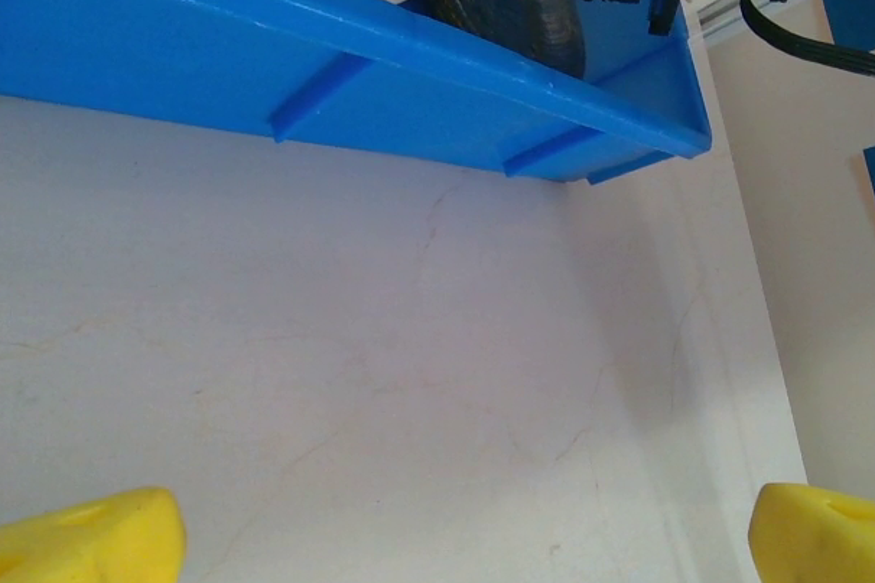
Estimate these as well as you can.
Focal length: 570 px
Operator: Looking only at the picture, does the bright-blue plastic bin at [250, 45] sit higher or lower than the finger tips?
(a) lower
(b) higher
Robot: b
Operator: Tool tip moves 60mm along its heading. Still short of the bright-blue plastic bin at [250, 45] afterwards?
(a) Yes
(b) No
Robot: a
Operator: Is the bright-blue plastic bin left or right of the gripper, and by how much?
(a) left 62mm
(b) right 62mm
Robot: a
